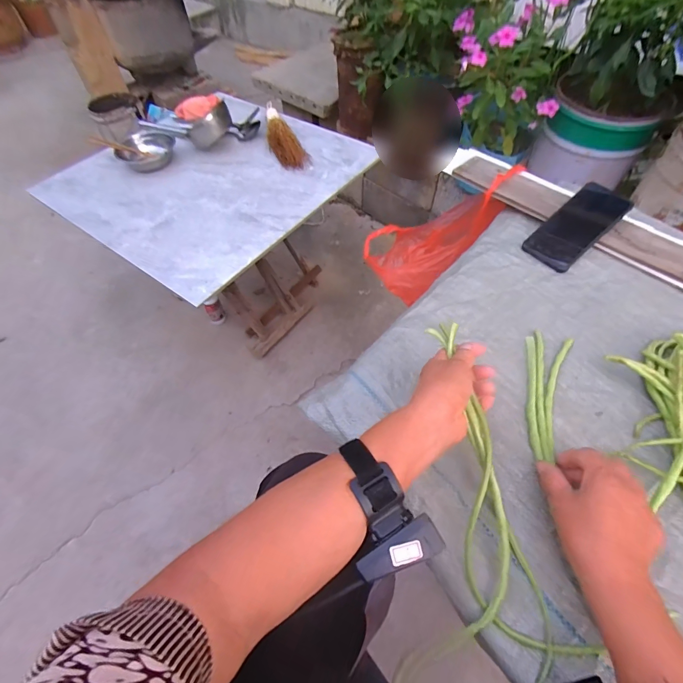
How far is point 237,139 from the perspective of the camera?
122.2cm

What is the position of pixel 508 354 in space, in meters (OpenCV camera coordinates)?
(0.229, 0.018, 0.506)

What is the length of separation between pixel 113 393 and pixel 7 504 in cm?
40.1

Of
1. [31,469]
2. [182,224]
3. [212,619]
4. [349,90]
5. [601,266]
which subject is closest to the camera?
[212,619]

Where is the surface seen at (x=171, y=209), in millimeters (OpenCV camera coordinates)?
(-495, -382, 1073)

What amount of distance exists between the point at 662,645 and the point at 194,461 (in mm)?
1142

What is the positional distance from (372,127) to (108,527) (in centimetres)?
165.2

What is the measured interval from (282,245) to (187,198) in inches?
21.08

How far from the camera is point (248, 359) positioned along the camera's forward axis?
133.7cm

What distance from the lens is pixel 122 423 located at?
4.046 feet

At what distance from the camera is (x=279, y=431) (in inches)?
50.54

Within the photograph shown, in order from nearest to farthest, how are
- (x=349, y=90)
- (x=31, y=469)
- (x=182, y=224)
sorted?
(x=182, y=224) → (x=31, y=469) → (x=349, y=90)

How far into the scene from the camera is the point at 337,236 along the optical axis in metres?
1.710

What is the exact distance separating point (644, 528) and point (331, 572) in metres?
0.277

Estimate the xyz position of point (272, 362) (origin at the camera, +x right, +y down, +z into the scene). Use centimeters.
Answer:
(-25.0, 7.7, 134.3)

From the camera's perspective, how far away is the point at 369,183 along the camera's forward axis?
5.580 feet

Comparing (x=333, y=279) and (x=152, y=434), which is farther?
(x=333, y=279)

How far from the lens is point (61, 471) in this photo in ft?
3.722

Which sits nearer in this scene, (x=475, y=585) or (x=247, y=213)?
(x=475, y=585)

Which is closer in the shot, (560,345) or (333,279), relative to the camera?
(560,345)

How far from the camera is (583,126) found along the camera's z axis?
3.275 ft

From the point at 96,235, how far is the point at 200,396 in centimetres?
57.8

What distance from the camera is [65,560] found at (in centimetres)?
100.0
